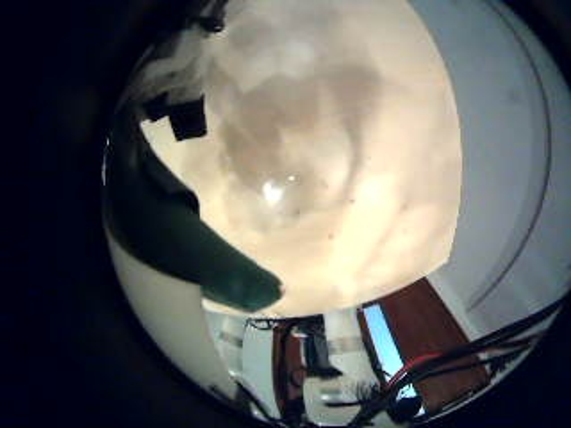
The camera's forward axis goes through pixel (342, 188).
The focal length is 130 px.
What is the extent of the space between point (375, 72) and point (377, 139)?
0.285ft

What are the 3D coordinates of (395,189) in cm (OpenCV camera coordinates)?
(7.4, 0.2, 18.1)

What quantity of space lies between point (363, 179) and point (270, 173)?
0.377 ft

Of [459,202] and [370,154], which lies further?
[459,202]

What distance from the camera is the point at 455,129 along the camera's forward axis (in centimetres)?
16.6

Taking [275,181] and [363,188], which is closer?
[275,181]

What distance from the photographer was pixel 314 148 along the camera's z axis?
148mm

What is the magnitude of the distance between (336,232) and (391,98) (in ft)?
0.638

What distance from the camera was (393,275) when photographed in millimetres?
251

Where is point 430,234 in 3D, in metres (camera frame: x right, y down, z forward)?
(0.175, 0.092, 0.228)

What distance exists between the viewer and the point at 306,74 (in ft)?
0.387

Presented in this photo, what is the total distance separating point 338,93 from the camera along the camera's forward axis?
0.431 feet

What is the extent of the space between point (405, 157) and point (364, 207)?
89mm

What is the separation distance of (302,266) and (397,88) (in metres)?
0.300

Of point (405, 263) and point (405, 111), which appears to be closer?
point (405, 111)

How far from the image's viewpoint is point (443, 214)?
8.58 inches

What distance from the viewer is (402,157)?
0.550 ft

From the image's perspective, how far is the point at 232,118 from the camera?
0.390ft

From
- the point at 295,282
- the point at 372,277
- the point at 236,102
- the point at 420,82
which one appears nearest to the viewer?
the point at 236,102

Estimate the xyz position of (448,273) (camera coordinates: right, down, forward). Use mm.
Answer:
(959, 773, 867)

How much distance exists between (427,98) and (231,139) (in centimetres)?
26.4

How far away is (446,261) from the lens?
287mm

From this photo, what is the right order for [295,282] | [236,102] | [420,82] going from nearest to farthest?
[236,102] < [420,82] < [295,282]
